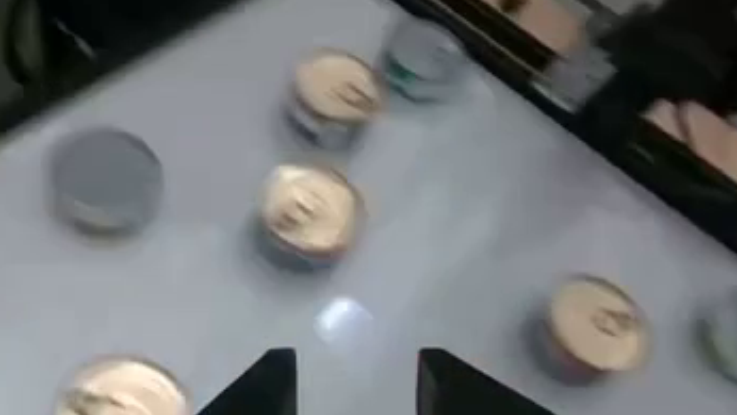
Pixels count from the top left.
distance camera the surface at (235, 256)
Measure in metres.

approximately 0.555 metres

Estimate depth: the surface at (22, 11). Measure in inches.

approximately 55.9 inches

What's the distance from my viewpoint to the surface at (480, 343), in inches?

approximately 22.8 inches

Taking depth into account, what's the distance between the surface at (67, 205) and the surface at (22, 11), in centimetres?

approximately 112.6 centimetres

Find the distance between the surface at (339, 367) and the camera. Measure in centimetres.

approximately 52.7 centimetres

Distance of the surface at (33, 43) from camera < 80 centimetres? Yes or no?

no

